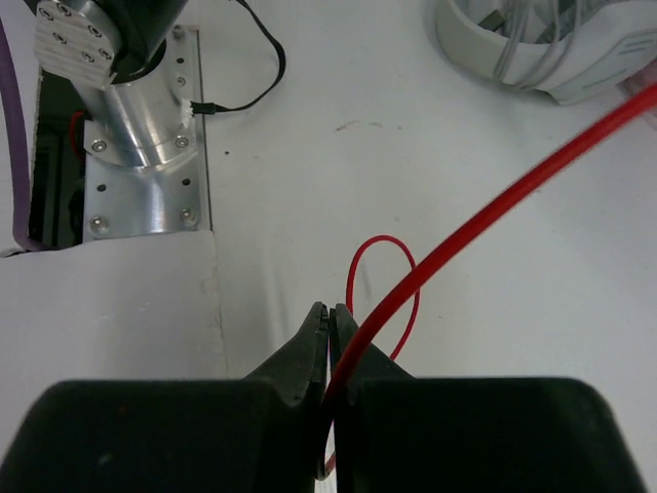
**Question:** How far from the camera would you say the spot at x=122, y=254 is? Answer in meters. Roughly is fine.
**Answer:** approx. 0.28 meters

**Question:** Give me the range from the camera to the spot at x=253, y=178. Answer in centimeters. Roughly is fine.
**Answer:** approx. 32 centimeters

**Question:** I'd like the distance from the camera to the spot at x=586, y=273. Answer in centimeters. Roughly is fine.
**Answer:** approx. 34 centimeters

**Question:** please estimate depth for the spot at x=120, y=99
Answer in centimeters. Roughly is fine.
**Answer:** approx. 25 centimeters

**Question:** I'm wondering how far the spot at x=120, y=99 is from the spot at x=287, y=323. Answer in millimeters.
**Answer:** approx. 181 millimeters

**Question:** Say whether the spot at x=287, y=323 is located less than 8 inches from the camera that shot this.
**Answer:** no

